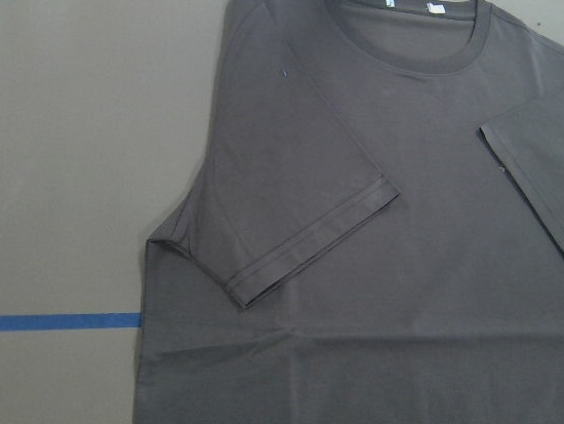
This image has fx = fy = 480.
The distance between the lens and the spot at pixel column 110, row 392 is 32.3 cm.
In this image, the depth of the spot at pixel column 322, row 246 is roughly 38.7 cm.
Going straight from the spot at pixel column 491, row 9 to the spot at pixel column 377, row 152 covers 24.7 cm.
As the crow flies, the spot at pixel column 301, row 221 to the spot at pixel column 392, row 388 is 14.6 cm.
